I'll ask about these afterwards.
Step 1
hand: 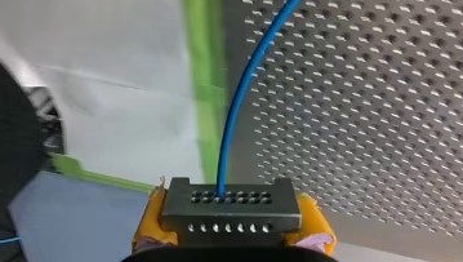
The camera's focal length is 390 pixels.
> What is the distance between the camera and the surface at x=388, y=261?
Approximately 56.0 centimetres
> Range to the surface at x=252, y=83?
Approximately 44.2 centimetres
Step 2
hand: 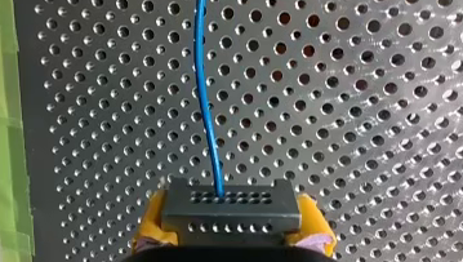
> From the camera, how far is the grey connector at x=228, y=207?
Approximately 11.3 centimetres
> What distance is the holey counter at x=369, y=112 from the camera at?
Approximately 28.9 centimetres
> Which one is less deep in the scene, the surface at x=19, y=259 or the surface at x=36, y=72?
The surface at x=36, y=72
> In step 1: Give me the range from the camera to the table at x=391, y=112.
Approximately 41.0 centimetres
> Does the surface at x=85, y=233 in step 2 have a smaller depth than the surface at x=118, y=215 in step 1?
Yes
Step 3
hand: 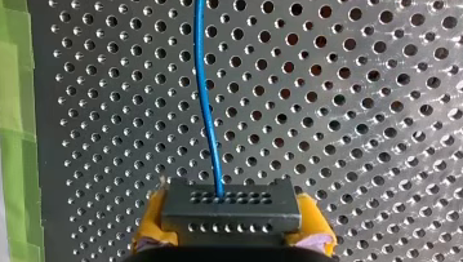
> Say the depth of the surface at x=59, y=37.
Approximately 32.0 centimetres
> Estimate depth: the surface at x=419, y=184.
Approximately 30.1 centimetres
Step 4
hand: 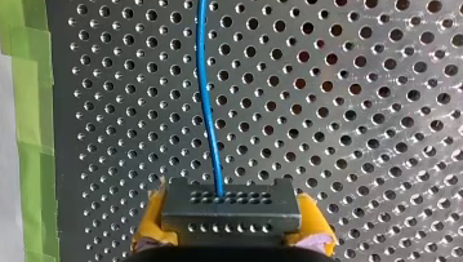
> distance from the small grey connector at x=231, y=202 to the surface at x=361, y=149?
Approximately 21.1 centimetres
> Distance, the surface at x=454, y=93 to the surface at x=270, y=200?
Approximately 22.1 centimetres
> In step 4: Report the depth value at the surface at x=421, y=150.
Approximately 29.3 centimetres
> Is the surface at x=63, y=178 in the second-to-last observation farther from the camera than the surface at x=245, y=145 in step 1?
No
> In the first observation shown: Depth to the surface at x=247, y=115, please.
Approximately 47.4 centimetres
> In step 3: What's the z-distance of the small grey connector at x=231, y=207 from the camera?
Approximately 11.3 centimetres
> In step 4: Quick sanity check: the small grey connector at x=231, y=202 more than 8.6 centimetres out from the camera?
Yes
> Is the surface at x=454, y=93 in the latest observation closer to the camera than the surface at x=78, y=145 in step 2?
Yes
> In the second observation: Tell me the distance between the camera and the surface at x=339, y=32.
Approximately 27.3 centimetres
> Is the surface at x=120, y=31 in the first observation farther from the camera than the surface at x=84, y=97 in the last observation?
Yes
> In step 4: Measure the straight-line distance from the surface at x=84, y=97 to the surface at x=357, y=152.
Approximately 23.7 centimetres
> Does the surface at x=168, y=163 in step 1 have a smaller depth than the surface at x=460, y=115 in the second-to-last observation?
No
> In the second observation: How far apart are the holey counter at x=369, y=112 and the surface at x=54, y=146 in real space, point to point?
Approximately 27.0 centimetres
